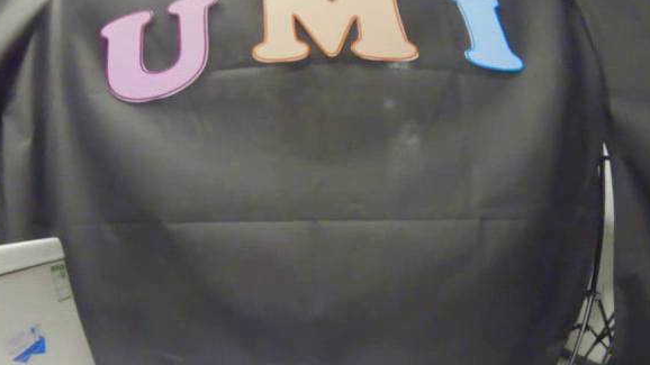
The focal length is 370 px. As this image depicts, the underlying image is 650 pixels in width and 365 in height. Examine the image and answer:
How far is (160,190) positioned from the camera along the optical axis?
2.442 feet

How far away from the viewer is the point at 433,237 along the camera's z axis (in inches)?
28.09

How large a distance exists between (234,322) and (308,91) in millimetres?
586

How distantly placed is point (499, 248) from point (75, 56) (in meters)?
1.188

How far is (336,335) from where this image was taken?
0.696m

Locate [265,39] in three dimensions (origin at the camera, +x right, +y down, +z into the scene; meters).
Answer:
(-0.122, -0.377, 0.769)

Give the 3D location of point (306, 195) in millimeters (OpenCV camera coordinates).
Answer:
(-37, 30, 740)

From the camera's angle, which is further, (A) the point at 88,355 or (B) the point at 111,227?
(B) the point at 111,227

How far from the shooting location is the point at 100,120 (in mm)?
770

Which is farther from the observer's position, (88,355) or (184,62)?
(184,62)

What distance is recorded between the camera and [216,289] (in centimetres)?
71.1

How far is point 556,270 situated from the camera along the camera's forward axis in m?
0.744

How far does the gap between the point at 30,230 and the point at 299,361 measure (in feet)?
2.348

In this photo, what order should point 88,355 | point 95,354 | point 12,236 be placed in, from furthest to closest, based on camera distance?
point 95,354 → point 12,236 → point 88,355

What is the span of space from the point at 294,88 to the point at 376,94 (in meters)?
0.171

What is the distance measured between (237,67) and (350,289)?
0.598 metres

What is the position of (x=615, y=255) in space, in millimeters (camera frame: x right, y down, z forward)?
(797, 157, 761)

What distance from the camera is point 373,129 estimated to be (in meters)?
0.759

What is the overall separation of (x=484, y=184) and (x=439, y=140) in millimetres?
140

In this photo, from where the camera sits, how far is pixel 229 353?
27.50 inches

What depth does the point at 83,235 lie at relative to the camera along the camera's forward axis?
73.0 centimetres

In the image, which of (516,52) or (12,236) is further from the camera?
(516,52)

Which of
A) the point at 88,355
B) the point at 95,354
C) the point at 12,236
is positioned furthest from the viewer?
the point at 95,354
